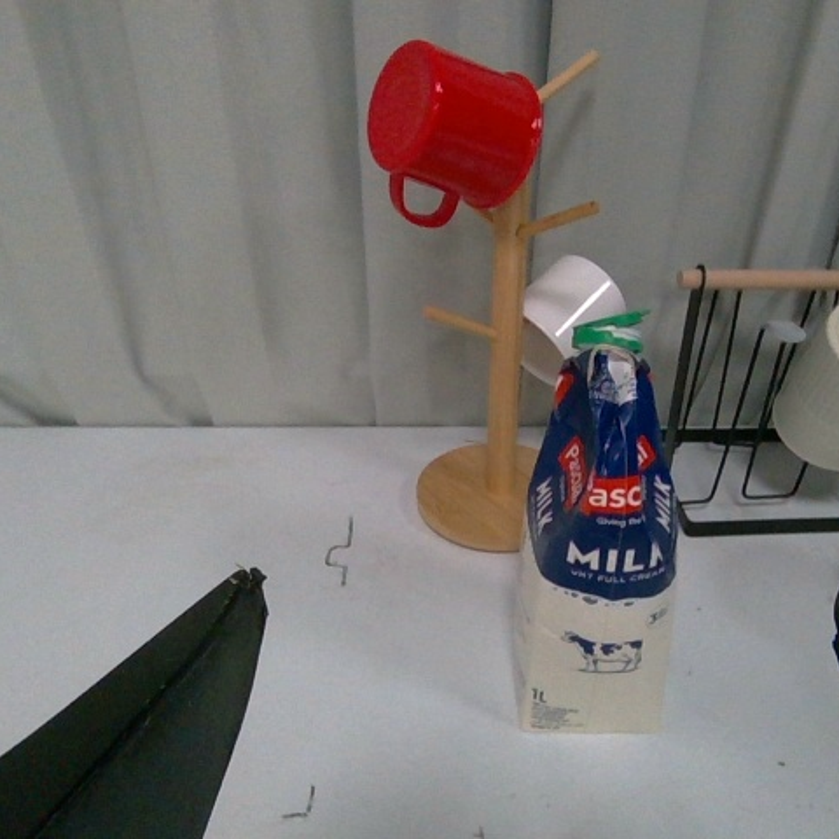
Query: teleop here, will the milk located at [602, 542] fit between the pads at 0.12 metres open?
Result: Yes
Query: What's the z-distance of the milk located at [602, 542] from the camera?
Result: Approx. 11.2 inches
